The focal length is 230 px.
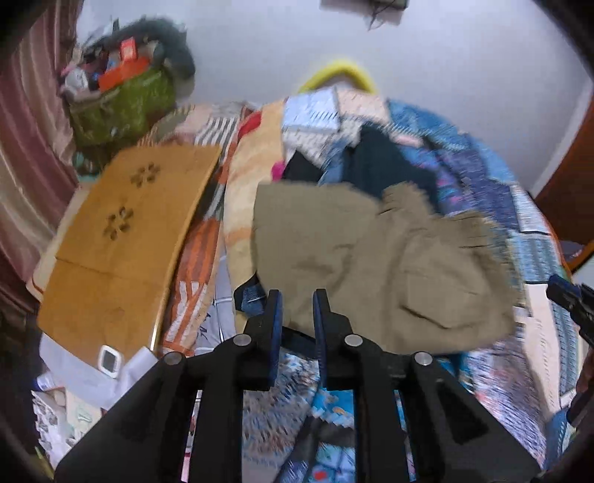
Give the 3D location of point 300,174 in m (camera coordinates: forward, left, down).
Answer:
(0.319, -0.004, -0.093)

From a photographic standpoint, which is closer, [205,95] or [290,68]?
[290,68]

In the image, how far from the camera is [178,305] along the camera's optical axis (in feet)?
1.017

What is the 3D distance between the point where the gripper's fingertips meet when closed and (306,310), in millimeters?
64

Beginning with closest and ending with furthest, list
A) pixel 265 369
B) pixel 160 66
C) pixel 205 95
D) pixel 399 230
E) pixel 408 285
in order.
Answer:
pixel 265 369 < pixel 408 285 < pixel 399 230 < pixel 160 66 < pixel 205 95

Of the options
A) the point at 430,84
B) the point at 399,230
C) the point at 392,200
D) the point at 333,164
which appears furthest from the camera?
the point at 430,84

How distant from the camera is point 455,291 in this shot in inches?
7.72

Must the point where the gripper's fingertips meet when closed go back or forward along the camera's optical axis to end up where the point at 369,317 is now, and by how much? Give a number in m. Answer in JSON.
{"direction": "forward", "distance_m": 0.052}

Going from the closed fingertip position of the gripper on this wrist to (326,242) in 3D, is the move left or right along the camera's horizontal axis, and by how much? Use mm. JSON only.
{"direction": "right", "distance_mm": 27}

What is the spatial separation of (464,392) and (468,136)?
2.437ft

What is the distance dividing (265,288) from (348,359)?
14.2 cm

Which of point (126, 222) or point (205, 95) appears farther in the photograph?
point (205, 95)

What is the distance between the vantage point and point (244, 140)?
463 mm

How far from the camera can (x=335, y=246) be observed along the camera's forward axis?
21.9 cm

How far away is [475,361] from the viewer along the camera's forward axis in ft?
0.572

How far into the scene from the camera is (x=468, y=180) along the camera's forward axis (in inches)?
16.68

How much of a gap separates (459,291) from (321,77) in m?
1.250

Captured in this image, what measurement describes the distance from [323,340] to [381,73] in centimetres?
135.9

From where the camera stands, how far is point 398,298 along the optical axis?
0.192 m

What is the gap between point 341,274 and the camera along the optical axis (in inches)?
8.03

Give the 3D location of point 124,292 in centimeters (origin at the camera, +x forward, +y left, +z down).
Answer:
(26.9, 26.7, 8.2)

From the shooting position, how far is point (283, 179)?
1.084ft

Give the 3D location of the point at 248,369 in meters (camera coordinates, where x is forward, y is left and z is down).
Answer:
(0.065, 0.016, 0.043)

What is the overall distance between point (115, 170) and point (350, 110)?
0.593 metres

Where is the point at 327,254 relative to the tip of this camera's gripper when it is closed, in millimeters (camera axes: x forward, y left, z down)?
(85, -28, -20)

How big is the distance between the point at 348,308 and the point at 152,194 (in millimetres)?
410
